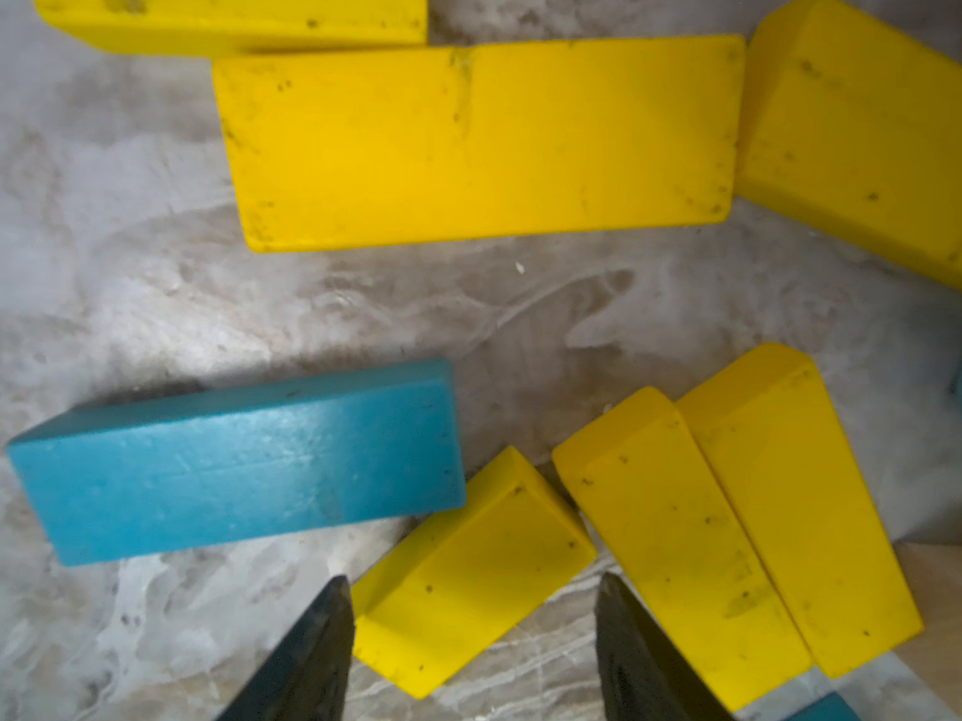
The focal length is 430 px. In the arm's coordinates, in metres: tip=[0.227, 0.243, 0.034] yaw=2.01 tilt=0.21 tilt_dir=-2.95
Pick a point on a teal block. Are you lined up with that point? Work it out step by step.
Teal block: at (209, 467)
Spot straight below the gripper: (476, 578)
Offset right in the picture ≈ -0.055 m
Offset up in the picture ≈ 0.030 m
Picture right, in the arm's axes = (cos(yaw), sin(yaw)) = (cos(2.01), sin(2.01)) = (-0.425, 0.905)
Picture up, in the arm's axes = (-sin(yaw), cos(yaw)) = (-0.905, -0.425)
Move = offset right × picture right + offset up × picture up = -0.055 × (-0.425, 0.905) + 0.030 × (-0.905, -0.425) = (-0.004, -0.063) m
New position = tip + move = (0.227, 0.243) + (-0.004, -0.063) = (0.223, 0.180) m
Distance to move = √((-0.004)² + (-0.063)²) = 0.063 m
Lined up (within 0.02 m)? 0.063 ≥ 0.02, so no
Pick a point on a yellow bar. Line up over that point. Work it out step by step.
Yellow bar: at (638, 478)
Spot straight below the gripper: (476, 578)
Offset right in the picture ≈ 0.037 m
Offset up in the picture ≈ 0.024 m
Picture right, in the arm's axes = (cos(yaw), sin(yaw)) = (cos(2.01), sin(2.01)) = (-0.425, 0.905)
Picture up, in the arm's axes = (-sin(yaw), cos(yaw)) = (-0.905, -0.425)
Move = offset right × picture right + offset up × picture up = 0.037 × (-0.425, 0.905) + 0.024 × (-0.905, -0.425) = (-0.037, 0.023) m
New position = tip + move = (0.227, 0.243) + (-0.037, 0.023) = (0.190, 0.266) m
Distance to move = √((-0.037)² + 0.023²) = 0.044 m
Lined up already (within 0.02 m)? 0.044 ≥ 0.02, so no
